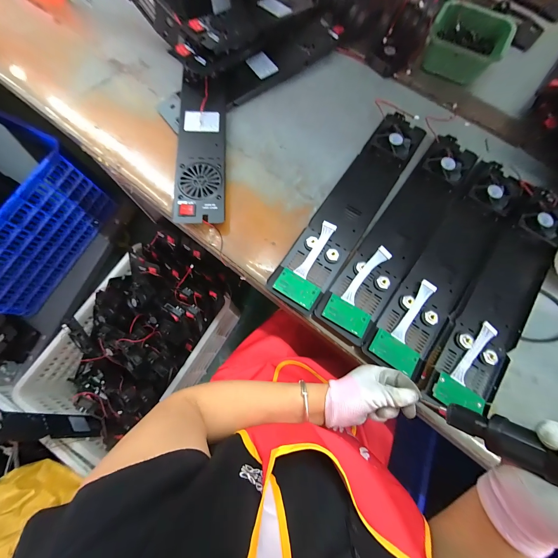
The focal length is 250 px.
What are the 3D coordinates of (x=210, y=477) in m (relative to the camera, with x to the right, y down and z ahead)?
(-0.055, 0.159, 0.198)

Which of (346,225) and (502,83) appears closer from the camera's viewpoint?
(346,225)

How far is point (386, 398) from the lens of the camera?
1.072 feet

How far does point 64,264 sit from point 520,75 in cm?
167.0

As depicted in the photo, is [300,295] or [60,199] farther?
[60,199]

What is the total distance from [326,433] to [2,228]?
1.130 m

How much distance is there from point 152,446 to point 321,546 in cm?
17.1

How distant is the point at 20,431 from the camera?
0.697m

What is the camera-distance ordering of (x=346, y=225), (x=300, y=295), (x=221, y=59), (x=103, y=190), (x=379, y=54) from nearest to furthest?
1. (x=300, y=295)
2. (x=346, y=225)
3. (x=221, y=59)
4. (x=379, y=54)
5. (x=103, y=190)

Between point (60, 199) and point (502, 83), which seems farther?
point (60, 199)

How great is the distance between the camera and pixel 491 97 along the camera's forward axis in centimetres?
64.9

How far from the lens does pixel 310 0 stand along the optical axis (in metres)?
0.648

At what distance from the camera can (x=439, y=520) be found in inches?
12.15

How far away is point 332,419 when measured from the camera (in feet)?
1.092

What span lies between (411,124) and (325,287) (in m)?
0.445

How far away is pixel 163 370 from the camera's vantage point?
0.779 metres

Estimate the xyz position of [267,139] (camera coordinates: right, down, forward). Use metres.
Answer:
(-0.025, -0.309, 0.549)

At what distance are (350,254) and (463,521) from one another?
14.92 inches

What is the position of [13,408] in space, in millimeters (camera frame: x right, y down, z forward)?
(-869, 423, 810)

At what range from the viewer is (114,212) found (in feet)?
3.729

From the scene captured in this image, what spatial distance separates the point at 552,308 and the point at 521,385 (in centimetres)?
14.9

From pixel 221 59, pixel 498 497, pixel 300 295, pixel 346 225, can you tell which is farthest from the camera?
pixel 221 59

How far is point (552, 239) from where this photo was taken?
464 millimetres
